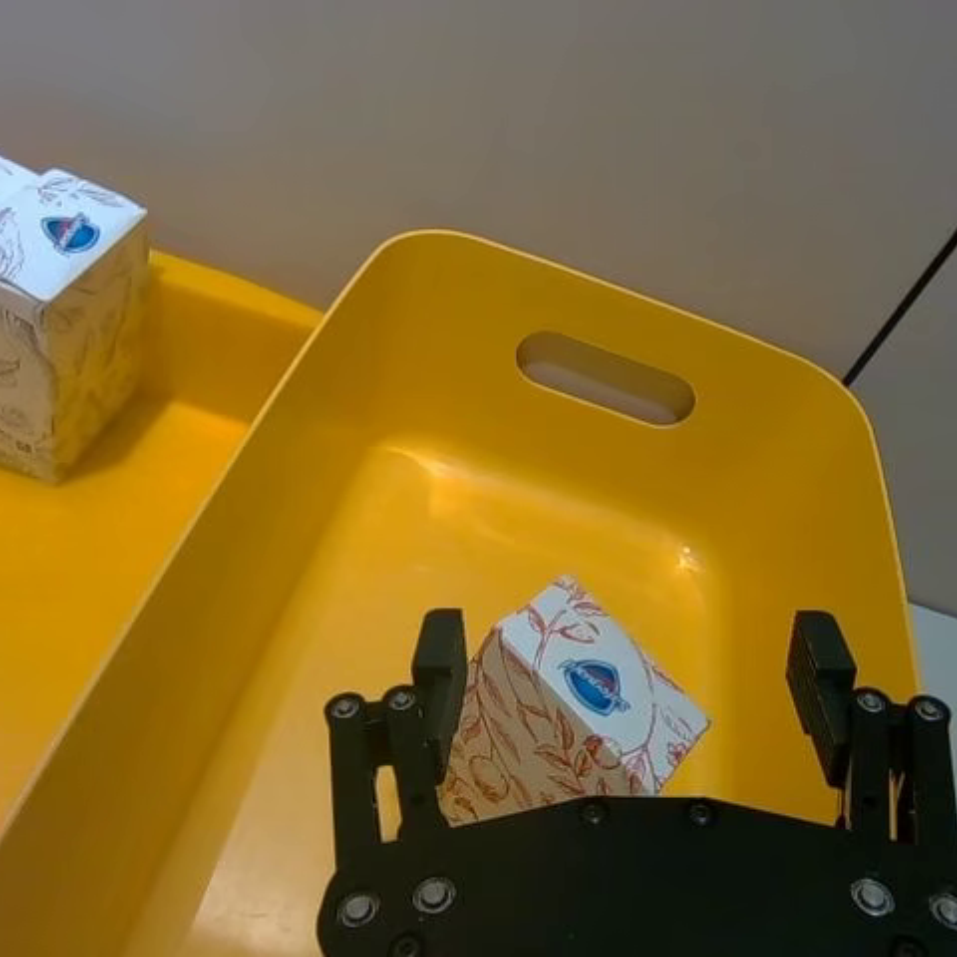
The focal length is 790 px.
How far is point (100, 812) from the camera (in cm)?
18.0
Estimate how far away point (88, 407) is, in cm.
30.0
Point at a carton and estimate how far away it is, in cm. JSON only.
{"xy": [44, 274], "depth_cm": 24.3}
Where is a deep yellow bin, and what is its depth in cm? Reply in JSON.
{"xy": [407, 477], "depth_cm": 36.6}
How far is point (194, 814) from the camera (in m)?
0.25
